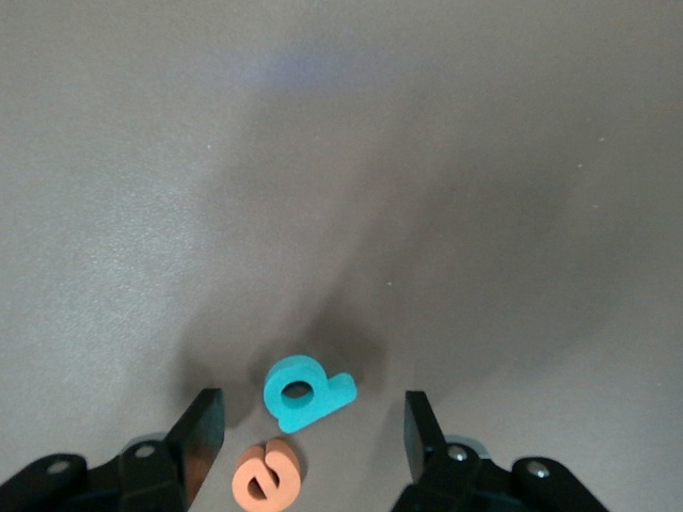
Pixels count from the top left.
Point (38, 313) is 0.000 m above the tabletop.
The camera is 0.151 m above the tabletop.
